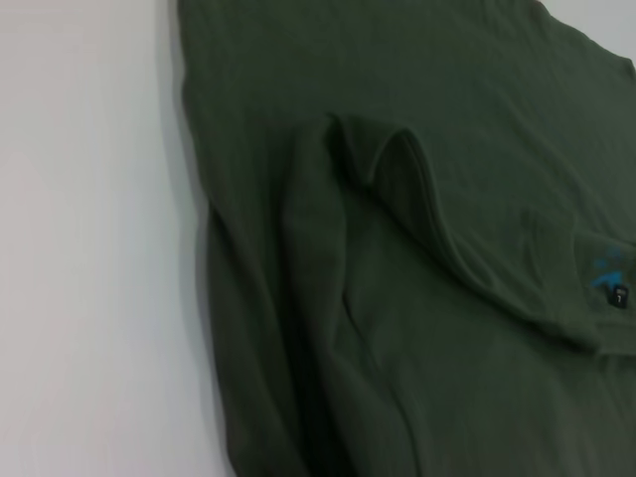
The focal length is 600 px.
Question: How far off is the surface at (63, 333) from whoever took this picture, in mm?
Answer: 168 millimeters

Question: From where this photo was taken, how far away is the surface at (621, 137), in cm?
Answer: 49.7 centimeters

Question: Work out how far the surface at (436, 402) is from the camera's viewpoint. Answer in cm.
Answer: 23.0 centimeters

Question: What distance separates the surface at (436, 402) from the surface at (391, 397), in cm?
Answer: 2.4 centimeters

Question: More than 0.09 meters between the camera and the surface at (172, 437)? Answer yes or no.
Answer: Yes

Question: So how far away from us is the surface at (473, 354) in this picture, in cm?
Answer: 25.9 centimeters

